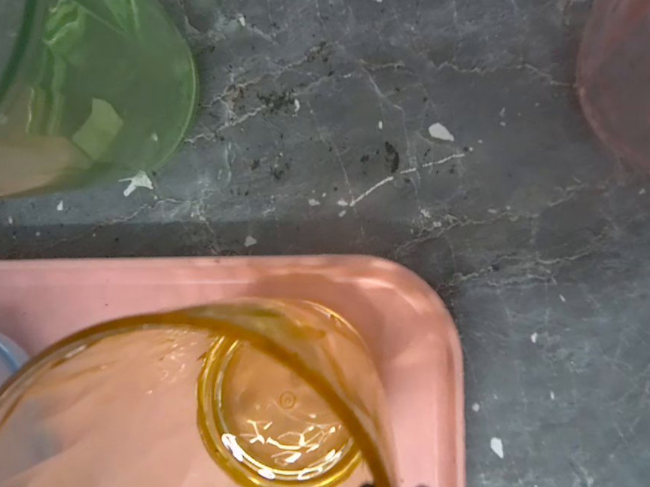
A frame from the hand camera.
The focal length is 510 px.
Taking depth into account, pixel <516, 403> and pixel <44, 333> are 6.8 inches apart.
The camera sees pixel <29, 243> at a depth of 8.1 inches.
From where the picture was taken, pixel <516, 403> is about 6.8 inches away.
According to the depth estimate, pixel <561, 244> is 6.5 inches from the camera.
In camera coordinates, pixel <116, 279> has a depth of 7.7 inches.
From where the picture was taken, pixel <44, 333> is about 8.0 inches away.
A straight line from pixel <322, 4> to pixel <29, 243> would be 5.4 inches long.
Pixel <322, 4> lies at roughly 7.1 inches from the camera.
